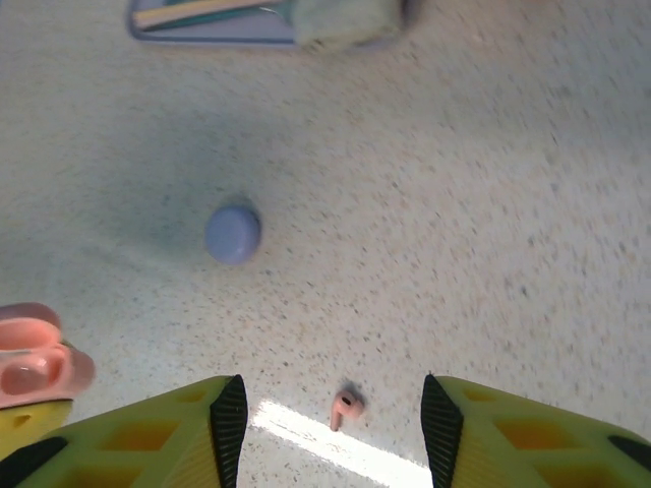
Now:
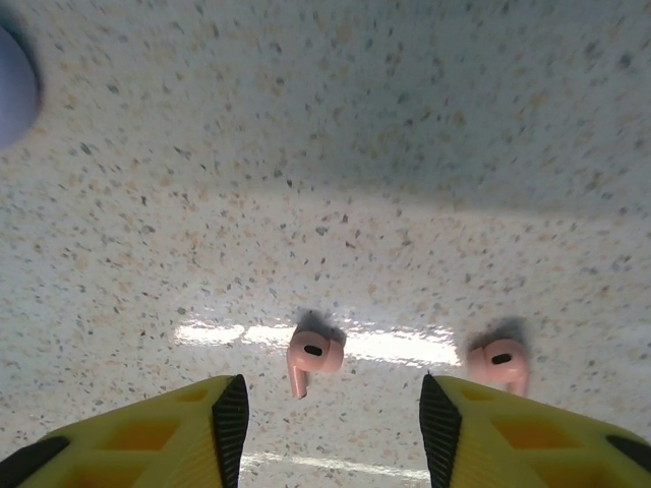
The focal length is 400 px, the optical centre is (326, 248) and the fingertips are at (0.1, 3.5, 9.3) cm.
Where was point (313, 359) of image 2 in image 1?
[346, 406]
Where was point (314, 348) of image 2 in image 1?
[347, 400]
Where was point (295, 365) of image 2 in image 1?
[335, 408]
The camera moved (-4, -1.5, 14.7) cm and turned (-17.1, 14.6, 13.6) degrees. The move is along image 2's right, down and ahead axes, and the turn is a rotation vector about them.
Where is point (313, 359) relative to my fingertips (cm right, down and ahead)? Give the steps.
Match in image 1: (346, 406)
Lens distortion: small
Corrected for the turn = (346, 406) rotated by (17.1, -14.6, -13.6) degrees = (266, 284)
Disparity in y = 284 - 359 = -75 px
Pixels from centre = 284 - 248 = 36 px
Depth = (focal length × move down - pixels from centre × move ahead) / disparity = (400 × (-1.5) - 36 × 14.7) / (-75) = (-600 - 529.2) / (-75) = -1129.2 / (-75) = 15.1 cm
Right of the camera = (x - centre x) × depth / focal length = (313 - 326) × 15.1 / 400 = -0.5 cm
Down from the camera = (y - centre y) × depth / focal length = (359 - 248) × 15.1 / 400 = 4.2 cm
Offset = (right, down, depth) - fingertips = (-0.5, 4.2, 15.1) - (0.1, 3.5, 9.3) = (-0.6, 0.7, 5.8) cm
Would the fingertips close on that exact spot? no
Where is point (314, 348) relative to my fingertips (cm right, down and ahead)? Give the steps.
Match in image 1: (347, 400)
Lens distortion: small
Corrected for the turn = (347, 400) rotated by (17.1, -14.6, -13.6) degrees = (266, 278)
Disparity in y = 278 - 348 = -70 px
Pixels from centre = 278 - 248 = 30 px
Depth = (focal length × move down - pixels from centre × move ahead) / disparity = (400 × (-1.5) - 30 × 14.7) / (-70) = (-600 - 441) / (-70) = -1041 / (-70) = 14.9 cm
Right of the camera = (x - centre x) × depth / focal length = (314 - 326) × 14.9 / 400 = -0.4 cm
Down from the camera = (y - centre y) × depth / focal length = (348 - 248) × 14.9 / 400 = 3.7 cm
Offset = (right, down, depth) - fingertips = (-0.4, 3.7, 14.9) - (0.1, 3.5, 9.3) = (-0.5, 0.2, 5.6) cm
Would the fingertips close on that exact spot? no
